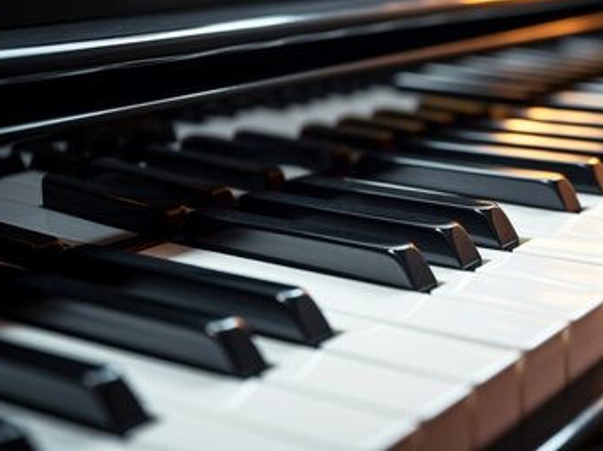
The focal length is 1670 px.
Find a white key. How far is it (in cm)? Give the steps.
Pixel: (418, 316)
Endpoints: (150, 249), (566, 354)
Apparent span = √((566 − 150)² + (354 − 249)²) = 429 px
Real span ≈ 11.8 cm
Depth = focal length × real span ÷ apparent span = 1670 × 11.8 ÷ 429 = 45.9 cm
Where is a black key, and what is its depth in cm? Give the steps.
Pixel: (205, 293)
Endpoints: (64, 258), (328, 325)
Apparent span = √((328 − 64)² + (325 − 258)²) = 272 px
Real span ≈ 7.4 cm
Depth = focal length × real span ÷ apparent span = 1670 × 7.4 ÷ 272 = 45.4 cm
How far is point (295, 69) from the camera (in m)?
0.599
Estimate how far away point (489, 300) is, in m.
0.475
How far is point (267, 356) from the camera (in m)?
0.434
